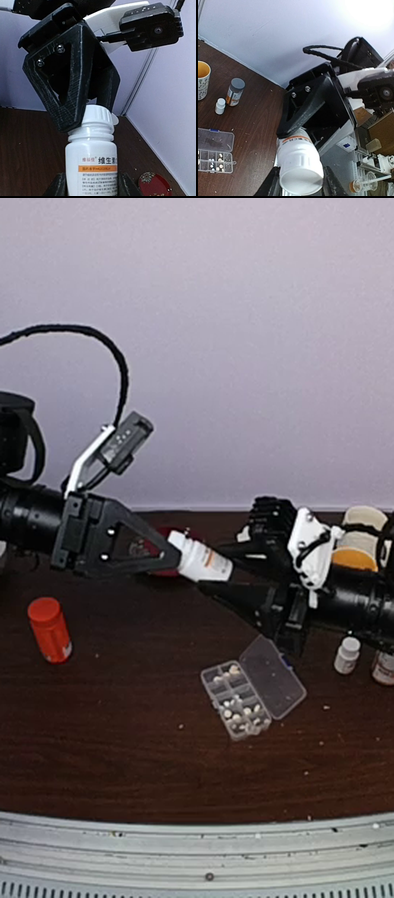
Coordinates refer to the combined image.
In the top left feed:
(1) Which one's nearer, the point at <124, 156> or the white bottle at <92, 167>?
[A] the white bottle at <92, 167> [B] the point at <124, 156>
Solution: [A]
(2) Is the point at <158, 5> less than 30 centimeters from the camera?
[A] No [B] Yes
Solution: [B]
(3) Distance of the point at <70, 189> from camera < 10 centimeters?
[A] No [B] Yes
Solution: [B]
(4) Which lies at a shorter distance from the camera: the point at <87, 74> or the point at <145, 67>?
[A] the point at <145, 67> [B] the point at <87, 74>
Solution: [B]
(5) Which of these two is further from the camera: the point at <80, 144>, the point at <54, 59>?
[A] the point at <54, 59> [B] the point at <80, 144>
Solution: [A]
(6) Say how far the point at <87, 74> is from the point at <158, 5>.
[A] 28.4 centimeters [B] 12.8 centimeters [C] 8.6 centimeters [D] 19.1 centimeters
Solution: [C]
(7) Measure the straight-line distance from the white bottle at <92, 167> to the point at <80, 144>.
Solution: 1.4 centimeters
